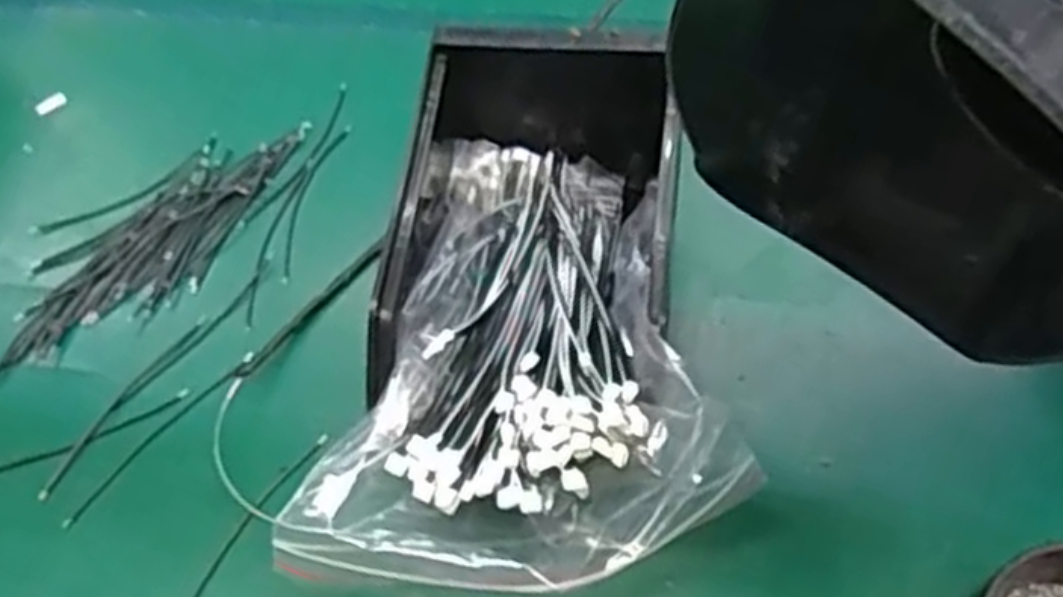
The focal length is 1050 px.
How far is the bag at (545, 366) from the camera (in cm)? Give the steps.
Opposite edges: (299, 484), (758, 481)
Actual span ~ 17.5 cm
Span in pixels = sqrt((758 - 299)**2 + (484 - 481)**2) = 459 px
Distance from the camera = focal length * actual span / span in pixels = 1050 * 17.5 / 459 = 40.0 cm
